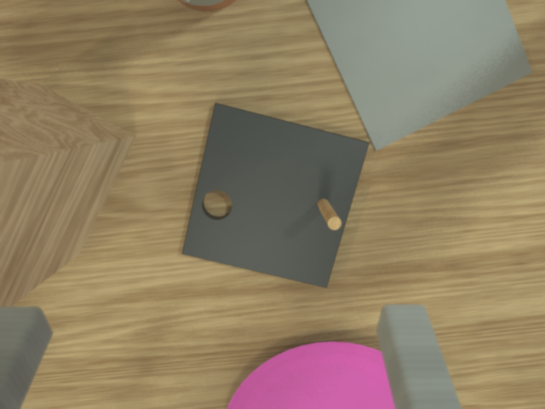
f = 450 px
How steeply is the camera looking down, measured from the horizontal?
78°

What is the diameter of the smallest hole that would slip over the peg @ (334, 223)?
7 mm

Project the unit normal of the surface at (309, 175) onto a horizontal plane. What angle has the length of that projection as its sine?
0°

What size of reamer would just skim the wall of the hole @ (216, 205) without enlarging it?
18 mm

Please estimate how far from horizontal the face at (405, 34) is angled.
0°

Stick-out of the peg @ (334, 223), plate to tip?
46 mm

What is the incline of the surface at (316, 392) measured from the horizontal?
0°

